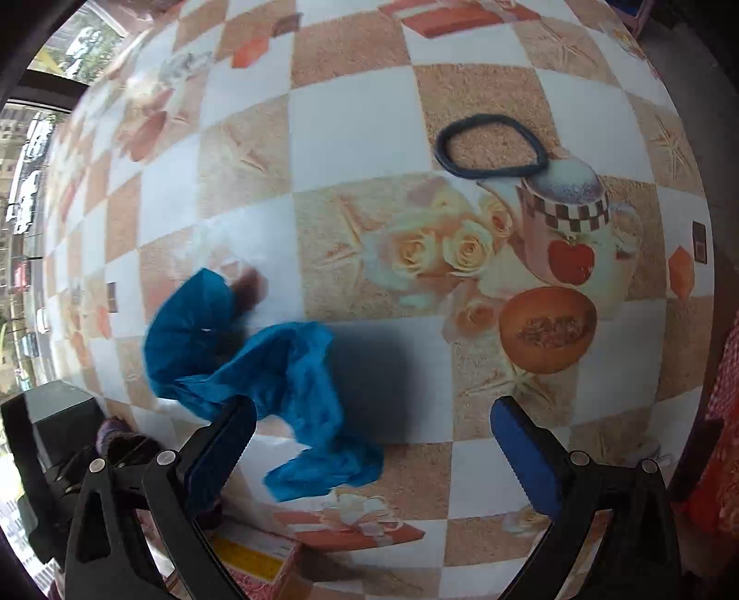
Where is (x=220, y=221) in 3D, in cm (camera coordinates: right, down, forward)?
(-8.3, -5.1, 13.3)

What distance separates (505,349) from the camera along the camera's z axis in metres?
0.117

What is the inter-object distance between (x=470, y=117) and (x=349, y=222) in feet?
0.249

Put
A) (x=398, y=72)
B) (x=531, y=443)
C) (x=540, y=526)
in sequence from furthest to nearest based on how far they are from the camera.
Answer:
1. (x=540, y=526)
2. (x=398, y=72)
3. (x=531, y=443)

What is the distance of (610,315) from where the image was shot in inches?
4.07

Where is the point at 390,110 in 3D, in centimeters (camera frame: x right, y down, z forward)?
(0.8, -9.7, 10.8)

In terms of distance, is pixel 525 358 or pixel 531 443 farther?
pixel 525 358

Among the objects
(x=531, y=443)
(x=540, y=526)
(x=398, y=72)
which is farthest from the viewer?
(x=540, y=526)

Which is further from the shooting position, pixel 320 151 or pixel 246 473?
pixel 246 473

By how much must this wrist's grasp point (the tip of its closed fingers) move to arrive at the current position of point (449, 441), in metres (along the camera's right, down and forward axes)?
(0.037, 0.026, -0.002)

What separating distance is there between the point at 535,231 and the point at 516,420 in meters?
0.079

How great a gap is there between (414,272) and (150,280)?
17.2cm

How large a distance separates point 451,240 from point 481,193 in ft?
0.084

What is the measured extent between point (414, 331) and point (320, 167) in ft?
0.287

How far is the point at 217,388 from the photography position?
0.118 m

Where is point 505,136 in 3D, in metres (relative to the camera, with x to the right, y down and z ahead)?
(0.061, -0.082, 0.101)

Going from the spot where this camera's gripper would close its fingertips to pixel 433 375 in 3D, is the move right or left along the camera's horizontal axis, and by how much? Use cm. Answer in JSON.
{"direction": "right", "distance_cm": 2.6}

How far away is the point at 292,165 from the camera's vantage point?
12.1 cm

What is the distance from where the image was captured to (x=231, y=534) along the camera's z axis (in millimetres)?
154

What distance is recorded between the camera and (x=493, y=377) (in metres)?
0.120

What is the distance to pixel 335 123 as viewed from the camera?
114 mm

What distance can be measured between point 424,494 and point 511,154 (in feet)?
0.585

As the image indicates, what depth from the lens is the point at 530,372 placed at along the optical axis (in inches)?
4.57

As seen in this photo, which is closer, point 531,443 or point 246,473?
point 531,443

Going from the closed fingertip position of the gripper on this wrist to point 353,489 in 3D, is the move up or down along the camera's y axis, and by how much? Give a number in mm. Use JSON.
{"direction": "down", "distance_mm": 63}

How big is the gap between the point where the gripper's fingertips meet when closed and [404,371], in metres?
0.017

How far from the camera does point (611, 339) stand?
0.344 ft
